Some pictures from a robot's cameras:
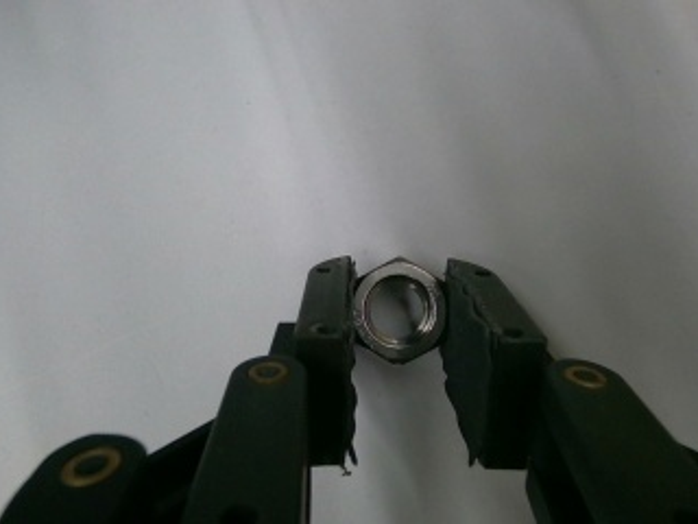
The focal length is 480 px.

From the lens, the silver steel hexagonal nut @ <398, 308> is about 9.5 centimetres away.
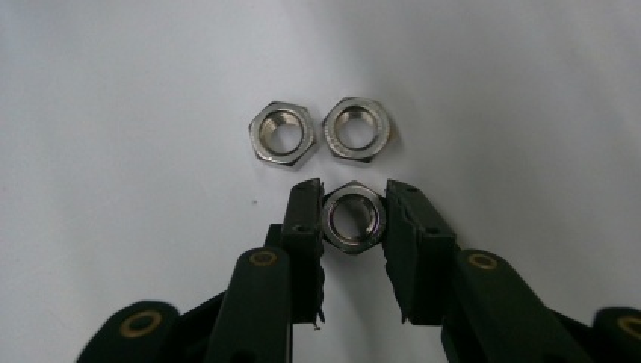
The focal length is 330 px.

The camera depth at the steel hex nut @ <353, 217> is 9.7 centimetres.
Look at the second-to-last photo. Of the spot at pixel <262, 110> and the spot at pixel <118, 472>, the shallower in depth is the spot at pixel <118, 472>.
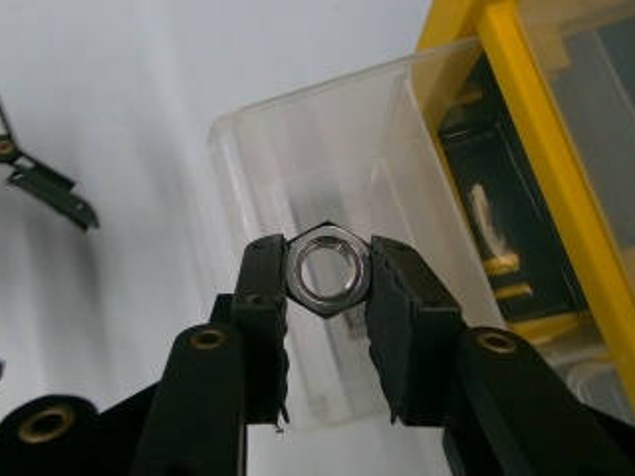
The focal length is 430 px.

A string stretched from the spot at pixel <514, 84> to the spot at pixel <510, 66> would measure 0.6 centimetres.
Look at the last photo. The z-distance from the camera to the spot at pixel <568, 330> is 21.4 centimetres.
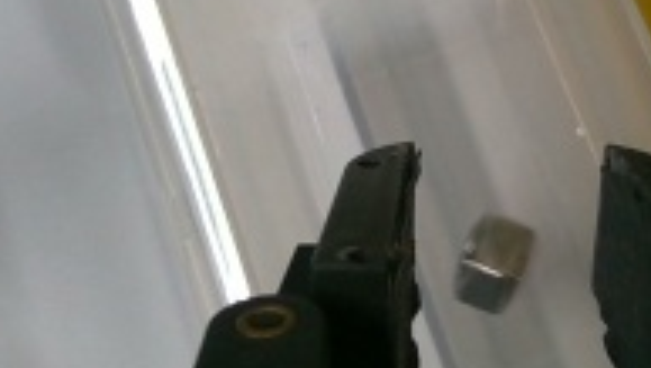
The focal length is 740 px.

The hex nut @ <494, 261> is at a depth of 17.6 centimetres.
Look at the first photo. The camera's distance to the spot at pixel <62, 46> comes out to 13.4 centimetres.
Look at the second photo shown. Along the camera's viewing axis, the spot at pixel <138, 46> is 13.1 centimetres out.
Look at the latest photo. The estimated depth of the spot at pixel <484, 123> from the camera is 21.0 centimetres.
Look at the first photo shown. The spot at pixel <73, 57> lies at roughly 13.3 centimetres from the camera.
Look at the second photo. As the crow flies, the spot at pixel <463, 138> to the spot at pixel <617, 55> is 6.3 centimetres.
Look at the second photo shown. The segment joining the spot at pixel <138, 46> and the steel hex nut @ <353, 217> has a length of 11.0 centimetres.
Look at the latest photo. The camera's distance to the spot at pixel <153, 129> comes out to 22.9 centimetres.
